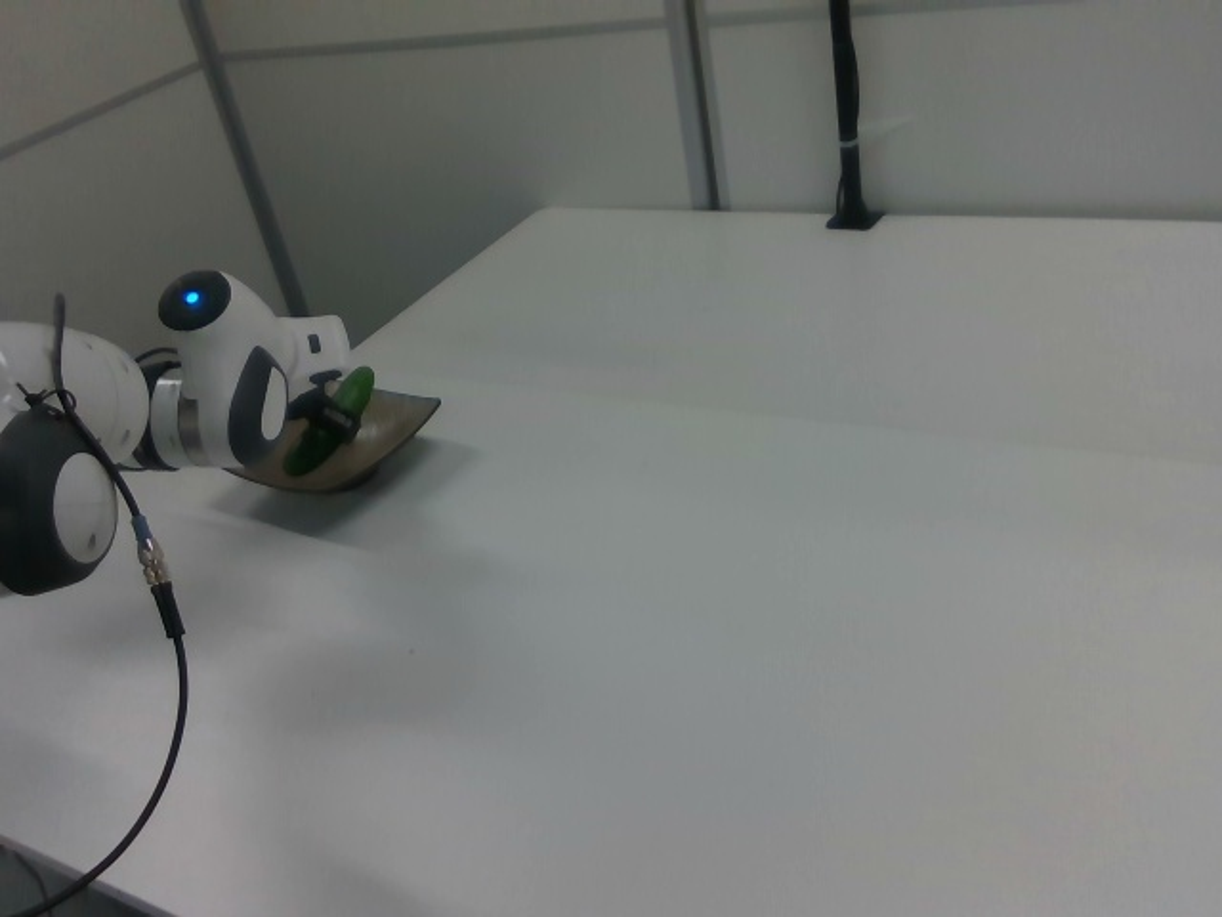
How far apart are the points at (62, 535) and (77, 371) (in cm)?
16.6
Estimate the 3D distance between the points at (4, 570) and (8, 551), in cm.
1.7
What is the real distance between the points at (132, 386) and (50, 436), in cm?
16.5
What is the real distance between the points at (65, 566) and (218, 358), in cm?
39.9
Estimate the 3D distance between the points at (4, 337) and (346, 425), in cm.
53.9
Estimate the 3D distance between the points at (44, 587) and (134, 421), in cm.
18.8
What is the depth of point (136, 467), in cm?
111.4
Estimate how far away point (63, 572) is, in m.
0.706
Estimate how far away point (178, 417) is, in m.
1.071
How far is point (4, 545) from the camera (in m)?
0.677
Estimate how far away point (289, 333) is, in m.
1.187
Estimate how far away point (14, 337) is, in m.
0.777
